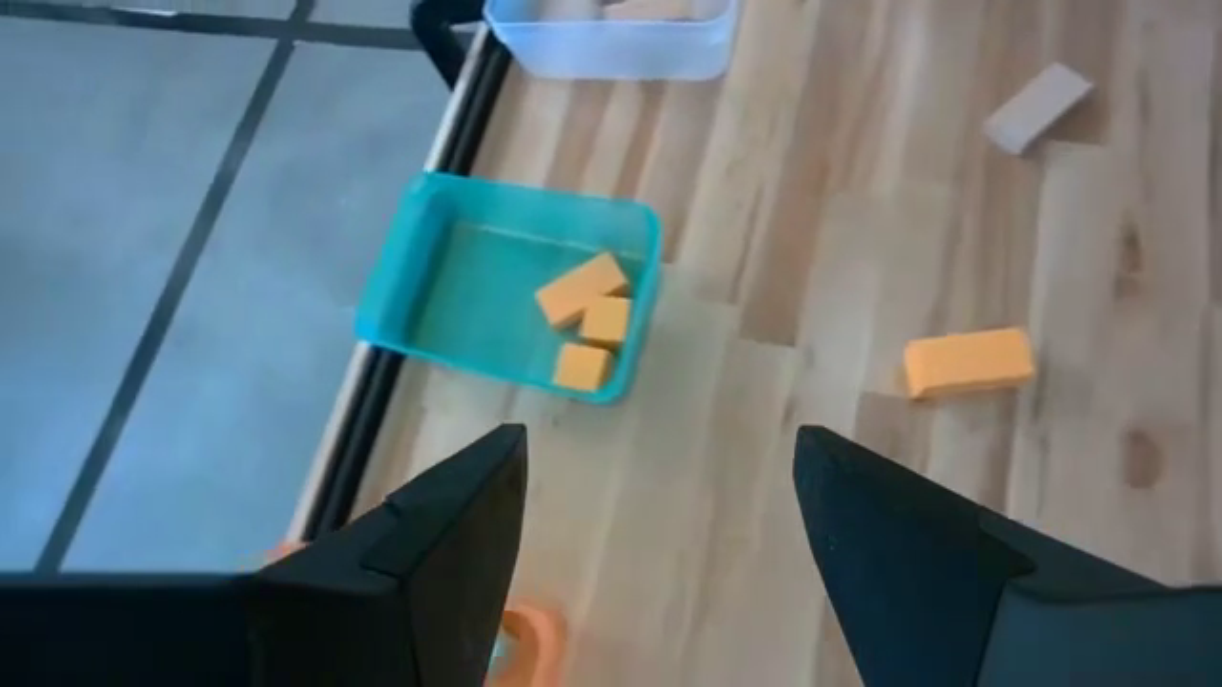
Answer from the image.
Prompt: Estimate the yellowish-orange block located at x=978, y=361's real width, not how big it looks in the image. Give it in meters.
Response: about 0.03 m

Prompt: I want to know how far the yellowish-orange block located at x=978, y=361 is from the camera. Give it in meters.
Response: about 0.35 m

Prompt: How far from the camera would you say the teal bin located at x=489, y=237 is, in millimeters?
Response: about 474 mm

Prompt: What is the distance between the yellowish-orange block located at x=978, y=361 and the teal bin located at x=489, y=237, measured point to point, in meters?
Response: about 0.34 m

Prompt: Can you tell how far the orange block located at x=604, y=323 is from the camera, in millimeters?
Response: about 406 mm

